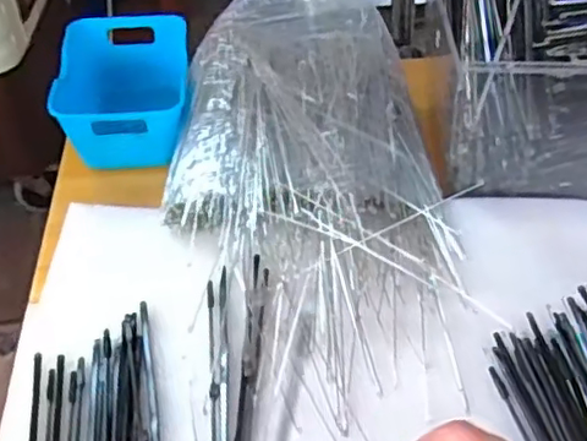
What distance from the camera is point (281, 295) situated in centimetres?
48.9

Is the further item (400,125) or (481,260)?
(400,125)

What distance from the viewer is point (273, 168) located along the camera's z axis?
539mm

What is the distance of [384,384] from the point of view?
45.4 cm

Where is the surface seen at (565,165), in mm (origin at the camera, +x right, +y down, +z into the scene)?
(214, -43, 554)

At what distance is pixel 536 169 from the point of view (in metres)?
0.55

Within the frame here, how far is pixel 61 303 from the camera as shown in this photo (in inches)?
19.75

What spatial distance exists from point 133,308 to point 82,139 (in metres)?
0.17

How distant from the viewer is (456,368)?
0.46 meters

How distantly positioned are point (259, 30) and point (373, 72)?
0.11 metres

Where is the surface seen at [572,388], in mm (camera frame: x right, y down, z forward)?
(172, 103, 431)

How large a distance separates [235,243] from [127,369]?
11.2 cm

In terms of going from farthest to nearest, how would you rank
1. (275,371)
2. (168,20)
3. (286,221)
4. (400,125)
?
(168,20)
(400,125)
(286,221)
(275,371)

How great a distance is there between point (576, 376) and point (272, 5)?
405 millimetres

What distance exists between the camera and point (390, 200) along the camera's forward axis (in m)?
0.53

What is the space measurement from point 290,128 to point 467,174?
143 millimetres

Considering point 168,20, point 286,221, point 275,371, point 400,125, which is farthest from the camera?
point 168,20

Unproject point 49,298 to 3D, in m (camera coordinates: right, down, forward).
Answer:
(-0.168, 0.054, 0.507)

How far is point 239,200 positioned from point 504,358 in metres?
0.21

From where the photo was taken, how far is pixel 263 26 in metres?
0.65

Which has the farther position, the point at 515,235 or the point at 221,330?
the point at 515,235

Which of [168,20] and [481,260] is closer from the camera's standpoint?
[481,260]

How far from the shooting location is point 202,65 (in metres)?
0.60
